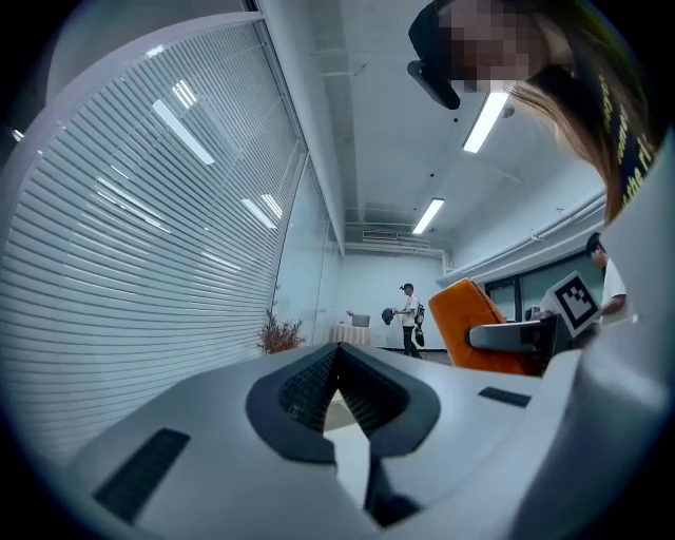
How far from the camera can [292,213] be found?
109.6cm

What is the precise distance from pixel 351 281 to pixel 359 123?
3528 mm

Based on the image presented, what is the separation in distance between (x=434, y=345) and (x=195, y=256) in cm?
511.6

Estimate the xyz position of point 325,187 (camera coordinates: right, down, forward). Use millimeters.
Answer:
(-150, -971, 1780)

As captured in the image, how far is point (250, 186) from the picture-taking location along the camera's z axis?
65.3 centimetres

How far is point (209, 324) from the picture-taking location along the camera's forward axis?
487 mm

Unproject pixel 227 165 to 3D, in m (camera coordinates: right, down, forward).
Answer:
(-0.434, -0.406, 0.485)

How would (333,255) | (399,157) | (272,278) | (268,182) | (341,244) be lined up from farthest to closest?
(341,244) > (333,255) > (399,157) > (272,278) > (268,182)

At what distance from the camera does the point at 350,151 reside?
216.3 cm

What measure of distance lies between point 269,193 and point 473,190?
136.75 inches

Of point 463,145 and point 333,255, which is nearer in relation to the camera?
point 463,145

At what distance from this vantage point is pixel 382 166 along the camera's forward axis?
231.5cm

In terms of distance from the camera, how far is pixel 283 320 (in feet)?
3.583

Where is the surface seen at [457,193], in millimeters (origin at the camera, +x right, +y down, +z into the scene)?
(2332, -1463, 2516)

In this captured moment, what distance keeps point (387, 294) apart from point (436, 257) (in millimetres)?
1875

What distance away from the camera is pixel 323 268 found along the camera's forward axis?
7.241 feet

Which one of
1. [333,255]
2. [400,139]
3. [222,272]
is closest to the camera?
[222,272]

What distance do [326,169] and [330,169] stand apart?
0.844ft

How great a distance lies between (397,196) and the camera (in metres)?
2.990

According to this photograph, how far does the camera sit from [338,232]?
304.1 centimetres

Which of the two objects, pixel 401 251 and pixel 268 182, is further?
pixel 401 251

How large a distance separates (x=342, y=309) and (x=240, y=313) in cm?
368.7

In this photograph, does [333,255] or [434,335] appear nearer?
[333,255]
